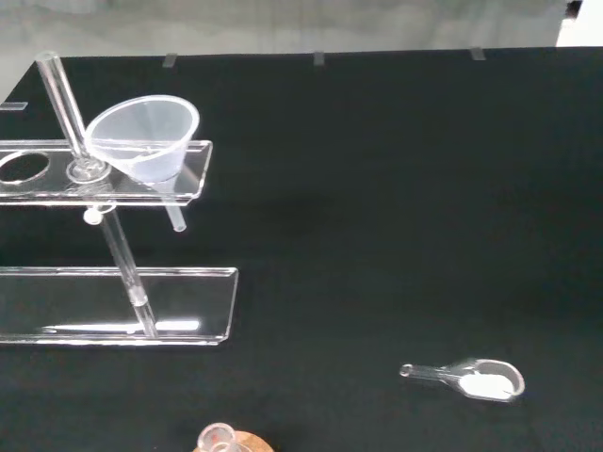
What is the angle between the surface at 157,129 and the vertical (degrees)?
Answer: 20°
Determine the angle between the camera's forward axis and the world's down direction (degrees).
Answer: 46°
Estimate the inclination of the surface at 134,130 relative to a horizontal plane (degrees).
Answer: 71°
